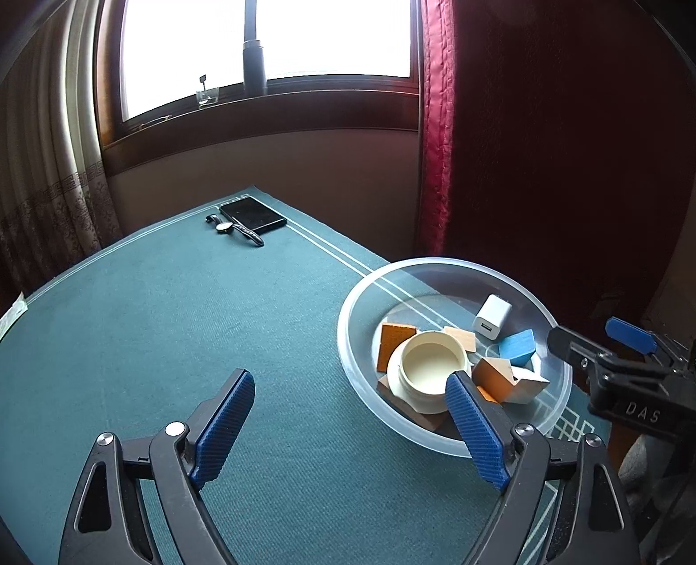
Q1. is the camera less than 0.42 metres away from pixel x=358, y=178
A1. no

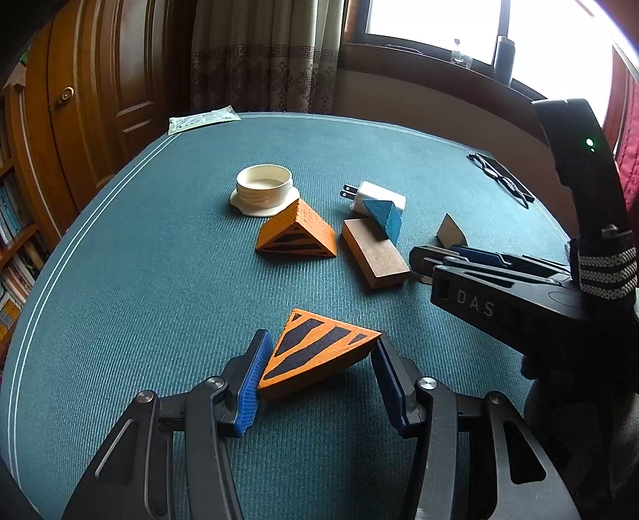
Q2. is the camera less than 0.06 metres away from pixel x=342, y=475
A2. no

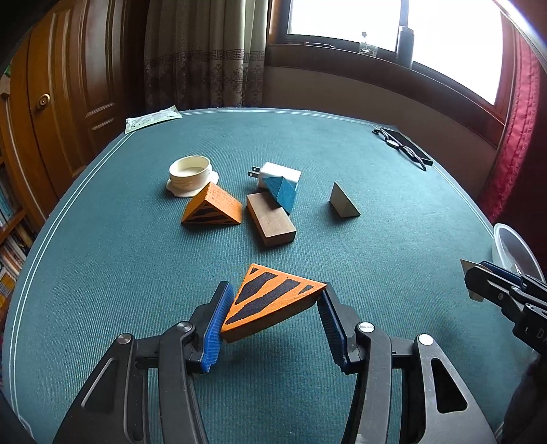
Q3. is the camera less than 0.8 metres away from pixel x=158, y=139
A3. yes

